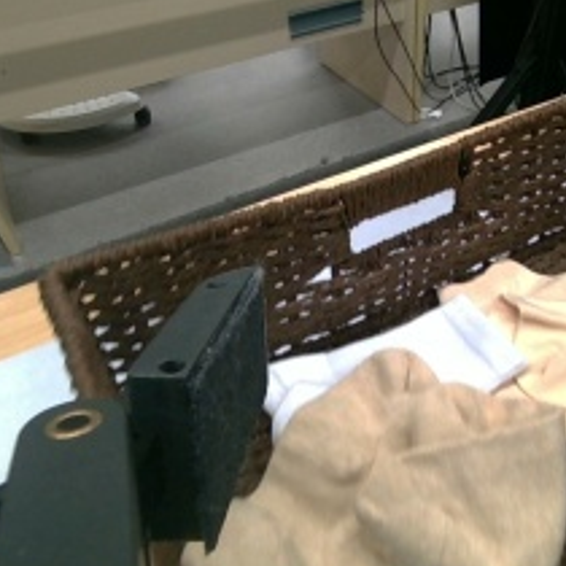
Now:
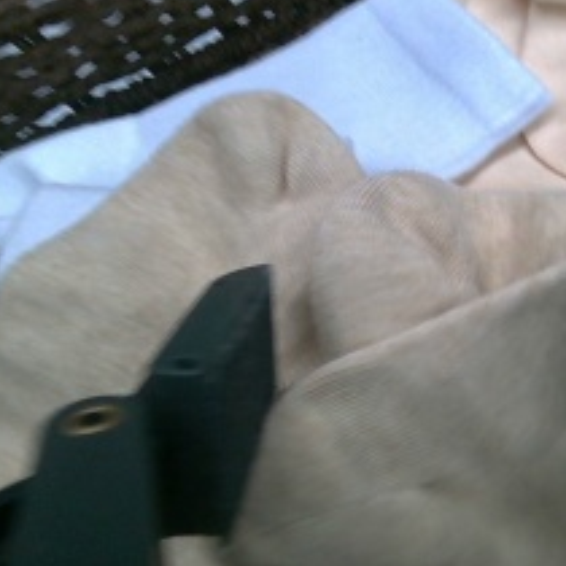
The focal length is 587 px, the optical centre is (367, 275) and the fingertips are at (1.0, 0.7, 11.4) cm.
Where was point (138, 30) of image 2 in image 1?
[334, 315]
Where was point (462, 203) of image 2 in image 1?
[479, 398]
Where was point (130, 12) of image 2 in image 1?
[335, 308]
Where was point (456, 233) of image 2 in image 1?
[474, 410]
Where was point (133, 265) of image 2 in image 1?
[344, 414]
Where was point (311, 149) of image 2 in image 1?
[419, 373]
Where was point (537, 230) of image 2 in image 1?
[514, 416]
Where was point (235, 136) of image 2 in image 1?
[388, 365]
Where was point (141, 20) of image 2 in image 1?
[338, 311]
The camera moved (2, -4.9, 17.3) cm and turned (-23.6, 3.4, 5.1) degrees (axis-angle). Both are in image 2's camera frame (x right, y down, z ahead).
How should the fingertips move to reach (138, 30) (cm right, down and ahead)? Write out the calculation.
In image 1: (334, 315)
Lens distortion: small
Without the rotation = (334, 315) rotated by (23.6, -3.4, -5.1) degrees = (288, 69)
Shift in x = 288 - 138 = 150 px
Pixels from centre = 288 - 367 = -79 px
Depth = (focal length * move right - pixels from centre * move ahead) / shift = (587 * 2 - (-79) * 17.3) / 150 = (1174 - (-1366.7)) / 150 = 2540.7 / 150 = 16.9 cm
Right of the camera = (x - centre x) * depth / focal length = (138 - 367) * 16.9 / 587 = -6.6 cm
Down from the camera = (y - centre y) * depth / focal length = (30 - 275) * 16.9 / 587 = -7.1 cm
From the fingertips = (right, down, depth) - fingertips = (-6.6, -7.1, 16.9) - (1.0, 0.7, 11.4) = (-7.6, -7.8, 5.5) cm
Between the fingers? no
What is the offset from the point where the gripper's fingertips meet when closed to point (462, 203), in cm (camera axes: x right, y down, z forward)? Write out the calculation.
In image 1: (479, 398)
Lens distortion: small
Without the rotation = (479, 398) rotated by (23.6, -3.4, -5.1) degrees = (443, 144)
Shift in y = 144 - 203 = -59 px
Pixels from centre = 144 - 275 = -131 px
Depth = (focal length * move down - pixels from centre * move ahead) / shift = (587 * (-4.9) - (-131) * 17.3) / (-59) = (-2876.3 - (-2266.3)) / (-59) = -610 / (-59) = 10.3 cm
Right of the camera = (x - centre x) * depth / focal length = (462 - 367) * 10.3 / 587 = 1.7 cm
Down from the camera = (y - centre y) * depth / focal length = (203 - 275) * 10.3 / 587 = -1.3 cm
From the fingertips = (right, down, depth) - fingertips = (1.7, -1.3, 10.3) - (1.0, 0.7, 11.4) = (0.7, -2.0, -1.1) cm
Between the fingers? no
